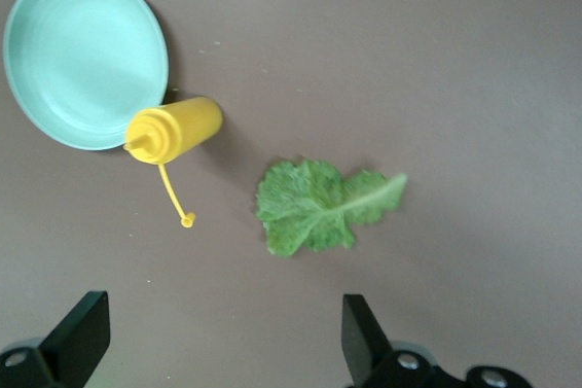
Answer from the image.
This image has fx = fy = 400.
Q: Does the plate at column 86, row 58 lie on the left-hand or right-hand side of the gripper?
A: left
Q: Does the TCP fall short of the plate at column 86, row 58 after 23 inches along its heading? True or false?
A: false
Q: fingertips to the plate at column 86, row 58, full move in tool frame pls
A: 7.2 inches to the left / 5.6 inches up / 12.5 inches forward
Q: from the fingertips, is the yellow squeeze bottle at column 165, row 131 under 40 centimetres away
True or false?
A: true
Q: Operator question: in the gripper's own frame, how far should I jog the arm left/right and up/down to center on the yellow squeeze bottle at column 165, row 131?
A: 2.3 inches to the left / 2.5 inches up
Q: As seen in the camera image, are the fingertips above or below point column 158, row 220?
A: below
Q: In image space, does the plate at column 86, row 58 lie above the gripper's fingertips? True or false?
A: true
